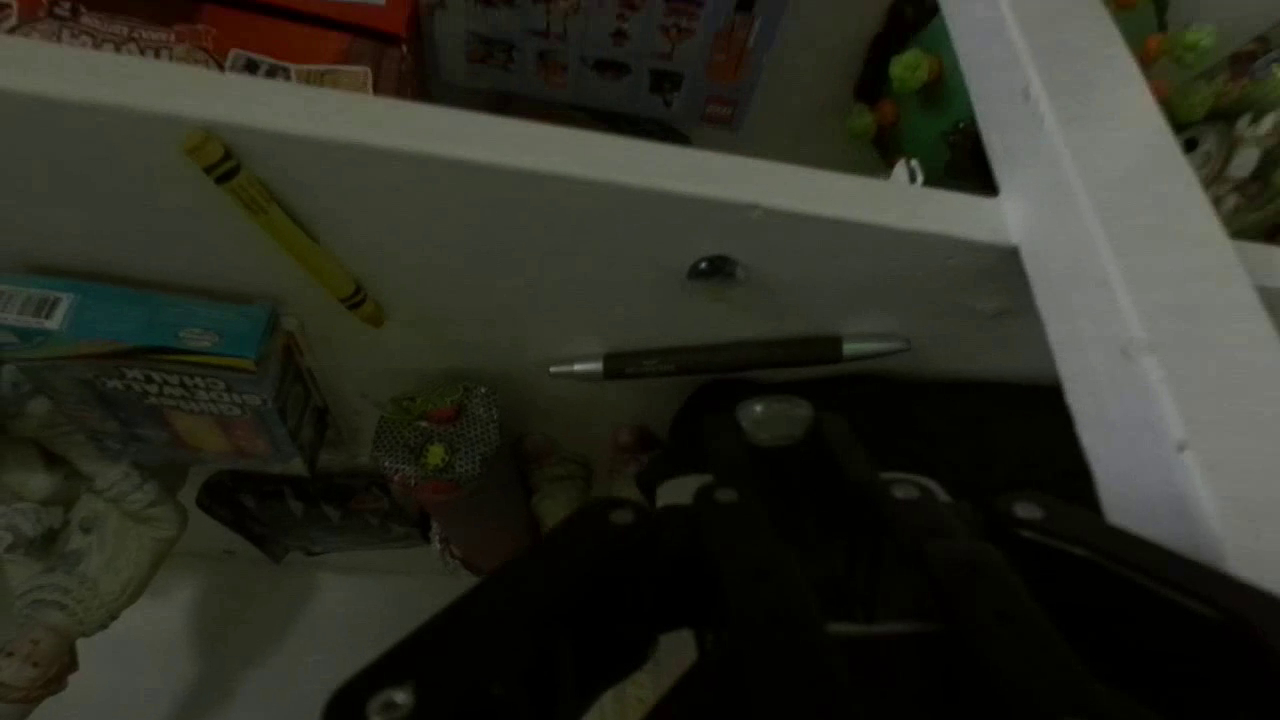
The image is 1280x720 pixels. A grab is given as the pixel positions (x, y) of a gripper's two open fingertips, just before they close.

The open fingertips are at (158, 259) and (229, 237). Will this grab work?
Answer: No

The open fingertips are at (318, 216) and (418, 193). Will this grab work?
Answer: No

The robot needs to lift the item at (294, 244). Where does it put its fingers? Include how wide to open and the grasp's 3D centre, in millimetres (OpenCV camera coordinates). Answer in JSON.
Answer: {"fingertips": [[265, 249], [345, 230]], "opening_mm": 31, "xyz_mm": [-108, -40, 233]}

